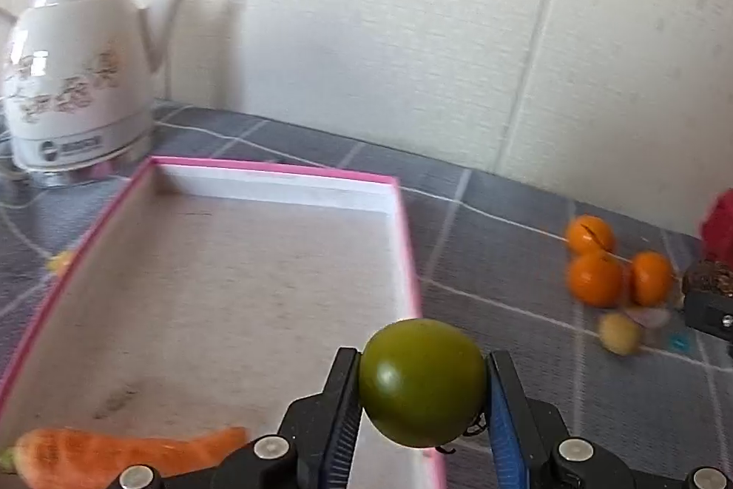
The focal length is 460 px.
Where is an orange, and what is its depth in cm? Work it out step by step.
Position in the image: (595, 278)
Edges: (594, 251), (596, 308)
Size in pixels = sqrt((596 - 594)^2 + (308 - 251)^2) = 57 px
Physical size: about 3.9 cm
Depth = focal length * physical size / size in pixels = 460 * 3.9 / 57 = 31.5 cm
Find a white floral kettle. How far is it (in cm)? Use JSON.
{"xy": [70, 75], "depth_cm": 25.3}
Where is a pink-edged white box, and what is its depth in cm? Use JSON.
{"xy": [277, 281], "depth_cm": 26.0}
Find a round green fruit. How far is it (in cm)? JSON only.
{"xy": [421, 382], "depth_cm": 10.2}
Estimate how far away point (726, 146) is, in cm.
37.5
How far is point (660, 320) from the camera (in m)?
0.303
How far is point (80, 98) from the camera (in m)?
0.267
